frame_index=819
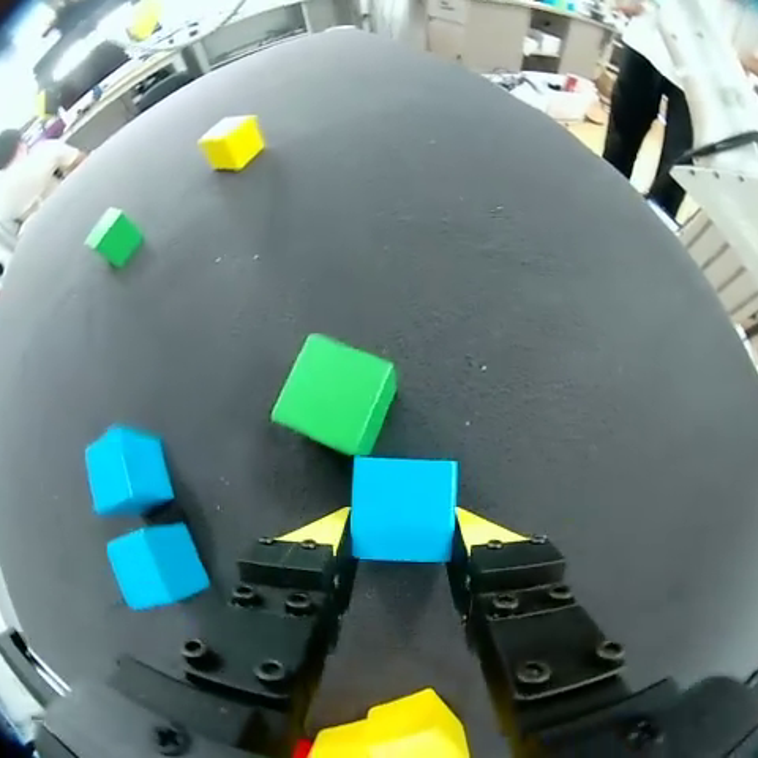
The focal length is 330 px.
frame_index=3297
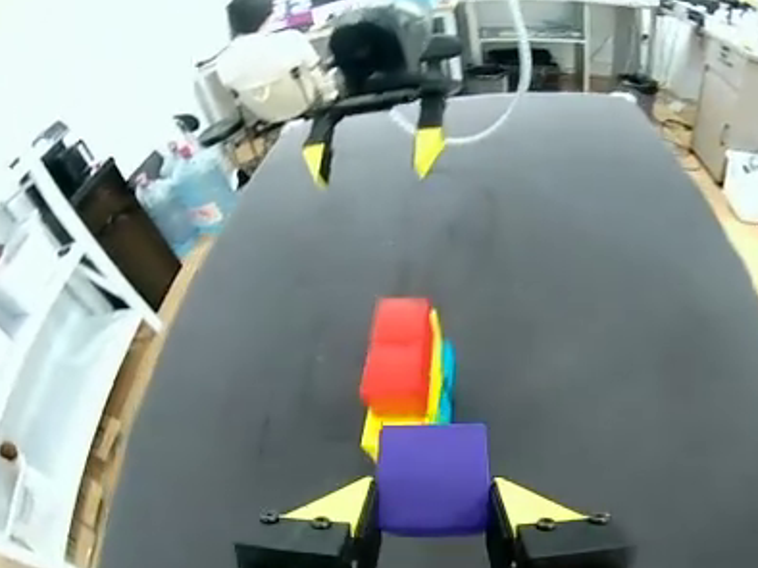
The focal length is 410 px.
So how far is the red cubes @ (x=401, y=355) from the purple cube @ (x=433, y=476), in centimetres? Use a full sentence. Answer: The real-world distance between the red cubes @ (x=401, y=355) and the purple cube @ (x=433, y=476) is approximately 11.2 centimeters.
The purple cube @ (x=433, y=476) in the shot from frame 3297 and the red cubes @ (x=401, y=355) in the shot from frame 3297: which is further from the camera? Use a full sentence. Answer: From the camera's viewpoint, the farther of the purple cube @ (x=433, y=476) in the shot from frame 3297 and the red cubes @ (x=401, y=355) in the shot from frame 3297 is the red cubes.
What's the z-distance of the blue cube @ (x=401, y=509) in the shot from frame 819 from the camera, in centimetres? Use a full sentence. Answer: The blue cube @ (x=401, y=509) in the shot from frame 819 lies at roughly 8.9 centimeters from the camera.
